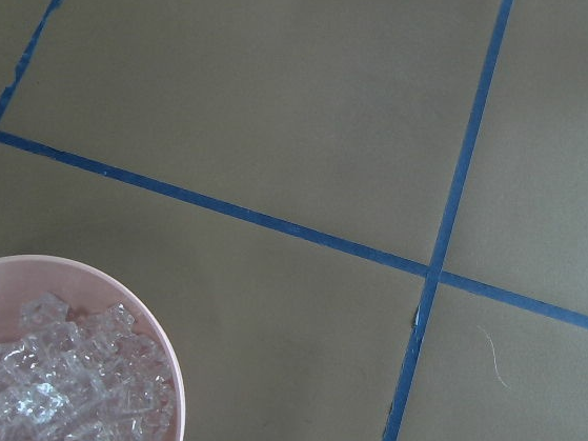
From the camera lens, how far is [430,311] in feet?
1.27

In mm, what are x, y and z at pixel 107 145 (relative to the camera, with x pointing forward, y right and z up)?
(426, -161, 65)

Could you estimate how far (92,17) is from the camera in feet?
1.50

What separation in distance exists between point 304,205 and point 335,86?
11.3cm

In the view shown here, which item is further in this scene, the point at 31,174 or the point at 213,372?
the point at 31,174

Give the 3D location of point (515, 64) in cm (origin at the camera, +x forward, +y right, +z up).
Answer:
(43.6, 20.2, 14.1)

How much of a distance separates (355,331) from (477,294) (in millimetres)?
104

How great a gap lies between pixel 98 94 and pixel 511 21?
38.3 centimetres

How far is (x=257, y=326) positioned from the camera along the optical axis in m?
0.39

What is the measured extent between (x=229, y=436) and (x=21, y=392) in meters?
0.15

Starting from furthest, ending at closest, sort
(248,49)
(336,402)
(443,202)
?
(248,49), (443,202), (336,402)

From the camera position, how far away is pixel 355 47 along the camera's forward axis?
0.44 metres

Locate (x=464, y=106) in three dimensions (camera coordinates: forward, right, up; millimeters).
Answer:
(427, 151, 101)

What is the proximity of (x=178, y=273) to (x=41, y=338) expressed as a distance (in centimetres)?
10.6

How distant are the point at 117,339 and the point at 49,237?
0.393 feet

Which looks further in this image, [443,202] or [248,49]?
[248,49]

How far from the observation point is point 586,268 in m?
0.39

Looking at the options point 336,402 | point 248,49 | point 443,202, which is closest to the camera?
point 336,402

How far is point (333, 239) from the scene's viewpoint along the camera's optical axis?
403 millimetres

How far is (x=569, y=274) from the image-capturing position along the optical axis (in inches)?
15.39

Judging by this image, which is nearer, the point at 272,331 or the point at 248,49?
the point at 272,331

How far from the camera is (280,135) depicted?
42.5cm

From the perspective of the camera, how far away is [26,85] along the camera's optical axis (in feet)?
1.45
